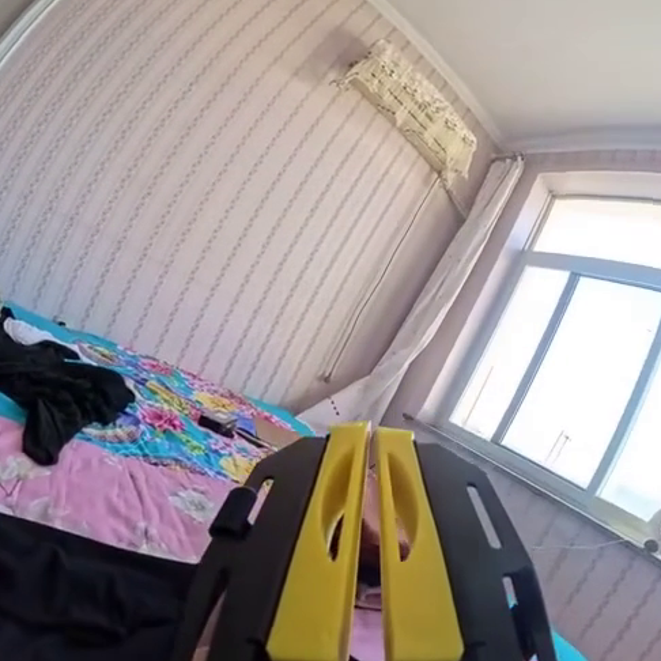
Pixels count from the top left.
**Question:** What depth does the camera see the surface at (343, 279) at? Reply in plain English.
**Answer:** Estimated at 2.38m.

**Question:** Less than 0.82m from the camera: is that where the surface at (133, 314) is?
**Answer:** No.

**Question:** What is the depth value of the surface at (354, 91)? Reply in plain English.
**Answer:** I'd say 2.14m.

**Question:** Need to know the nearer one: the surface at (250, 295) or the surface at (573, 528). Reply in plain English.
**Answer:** The surface at (573, 528) is closest.

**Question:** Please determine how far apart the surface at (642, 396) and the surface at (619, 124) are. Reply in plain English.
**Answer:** ~1.84m

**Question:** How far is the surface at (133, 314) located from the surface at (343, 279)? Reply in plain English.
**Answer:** approx 1.21m

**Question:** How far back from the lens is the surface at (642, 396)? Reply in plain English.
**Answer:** Approximately 1.47m.

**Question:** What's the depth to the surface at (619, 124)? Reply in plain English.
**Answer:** Close to 1.96m.

